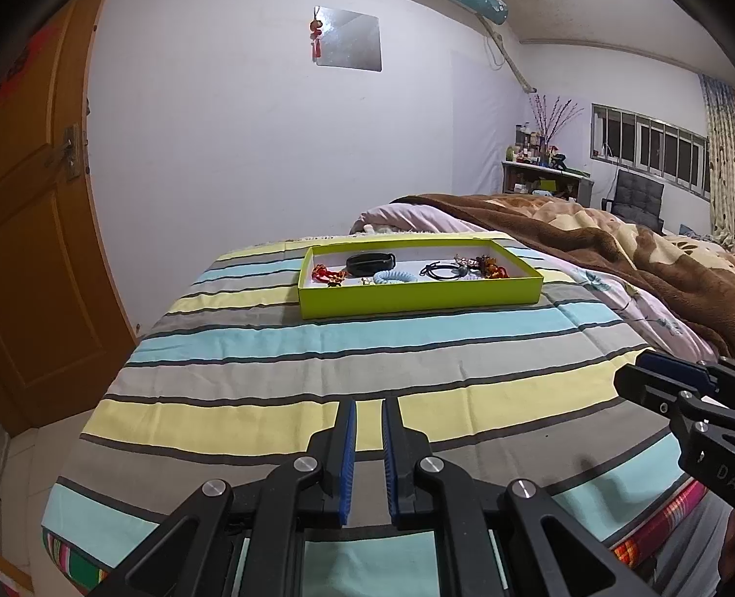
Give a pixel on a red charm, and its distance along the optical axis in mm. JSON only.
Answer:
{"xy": [327, 274], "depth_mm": 386}

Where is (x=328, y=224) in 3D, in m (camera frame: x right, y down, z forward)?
(-0.202, -0.388, 1.529)

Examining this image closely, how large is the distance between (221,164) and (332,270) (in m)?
1.056

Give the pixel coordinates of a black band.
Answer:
(371, 263)

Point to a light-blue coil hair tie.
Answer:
[395,276]

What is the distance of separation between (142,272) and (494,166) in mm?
2523

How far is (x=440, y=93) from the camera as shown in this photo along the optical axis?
62.69 inches

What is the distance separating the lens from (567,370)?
0.216 m

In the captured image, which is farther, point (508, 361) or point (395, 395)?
point (508, 361)

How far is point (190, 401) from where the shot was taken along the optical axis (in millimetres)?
200

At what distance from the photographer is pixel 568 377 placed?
8.15 inches

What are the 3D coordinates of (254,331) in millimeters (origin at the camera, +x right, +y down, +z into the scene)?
(-116, 32, 289)

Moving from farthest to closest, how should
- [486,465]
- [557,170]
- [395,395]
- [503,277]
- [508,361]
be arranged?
[557,170] → [503,277] → [508,361] → [395,395] → [486,465]

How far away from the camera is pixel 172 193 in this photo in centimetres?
101.5

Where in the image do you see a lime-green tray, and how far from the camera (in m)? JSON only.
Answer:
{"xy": [419, 300], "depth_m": 0.305}

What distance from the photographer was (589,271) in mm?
525

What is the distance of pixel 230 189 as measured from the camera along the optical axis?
117.1cm

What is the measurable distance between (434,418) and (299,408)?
9.5 centimetres

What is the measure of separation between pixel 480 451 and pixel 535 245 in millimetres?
679

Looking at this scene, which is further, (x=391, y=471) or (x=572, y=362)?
(x=572, y=362)

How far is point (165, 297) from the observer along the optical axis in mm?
1144
